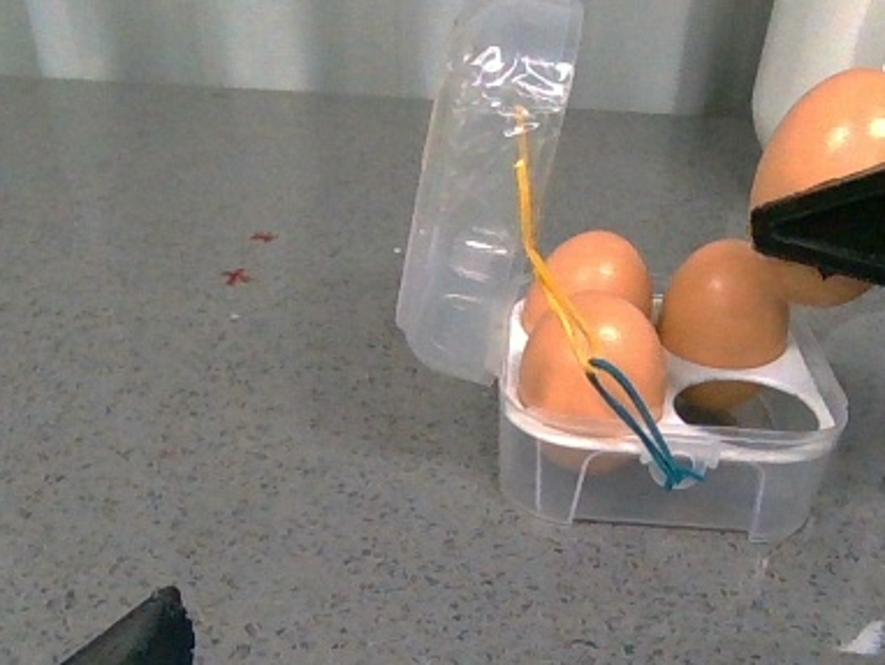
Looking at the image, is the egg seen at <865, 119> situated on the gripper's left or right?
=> right
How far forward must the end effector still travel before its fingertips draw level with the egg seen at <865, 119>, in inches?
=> approximately 6.2 in
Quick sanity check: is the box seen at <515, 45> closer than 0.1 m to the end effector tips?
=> no
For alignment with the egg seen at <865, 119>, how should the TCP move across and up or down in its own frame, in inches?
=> right by 3.4 in / up by 0.9 in
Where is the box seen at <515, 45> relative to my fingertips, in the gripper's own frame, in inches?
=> left by 0.1 in / up by 1.6 in / forward by 5.6 in
